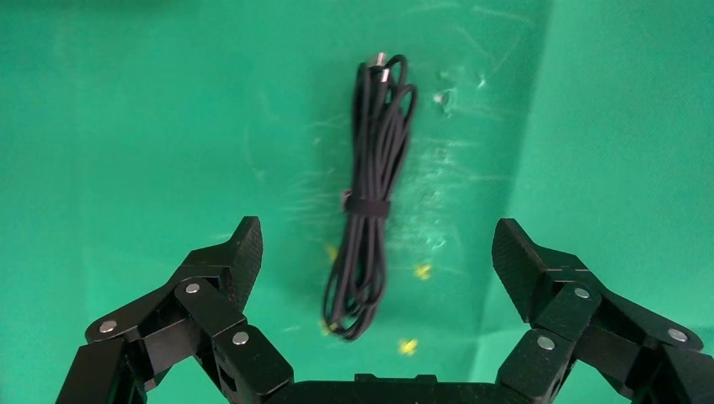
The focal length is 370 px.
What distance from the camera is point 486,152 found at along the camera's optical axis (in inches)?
9.38

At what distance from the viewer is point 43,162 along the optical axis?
29.9 cm

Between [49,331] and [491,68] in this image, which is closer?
[491,68]

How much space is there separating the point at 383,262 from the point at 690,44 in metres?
0.217

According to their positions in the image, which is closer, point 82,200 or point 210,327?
point 210,327

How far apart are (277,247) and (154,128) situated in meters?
0.131

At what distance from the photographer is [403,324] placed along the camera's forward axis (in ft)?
0.904

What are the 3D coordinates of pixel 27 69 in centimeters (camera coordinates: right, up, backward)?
(-25.7, 10.7, -28.3)

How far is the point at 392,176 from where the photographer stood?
240 mm

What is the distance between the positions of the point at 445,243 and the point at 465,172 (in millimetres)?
51

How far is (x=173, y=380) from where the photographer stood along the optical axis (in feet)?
1.066

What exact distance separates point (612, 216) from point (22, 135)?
446 mm

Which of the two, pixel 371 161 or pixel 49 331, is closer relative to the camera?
pixel 371 161

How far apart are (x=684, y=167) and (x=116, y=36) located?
391 mm

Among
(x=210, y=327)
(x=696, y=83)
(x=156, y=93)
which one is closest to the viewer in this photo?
(x=210, y=327)

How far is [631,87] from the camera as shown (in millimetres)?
215

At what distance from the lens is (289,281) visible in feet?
0.935

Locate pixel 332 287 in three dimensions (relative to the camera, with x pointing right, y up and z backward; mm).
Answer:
(-19, -59, -268)

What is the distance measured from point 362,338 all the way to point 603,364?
202 millimetres

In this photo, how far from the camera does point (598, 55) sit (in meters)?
0.215

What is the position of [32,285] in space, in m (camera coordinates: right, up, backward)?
(-0.296, -0.072, -0.330)

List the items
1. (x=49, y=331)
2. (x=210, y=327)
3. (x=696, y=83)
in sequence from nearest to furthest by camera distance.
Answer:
(x=210, y=327), (x=696, y=83), (x=49, y=331)

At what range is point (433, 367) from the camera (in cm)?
27.9
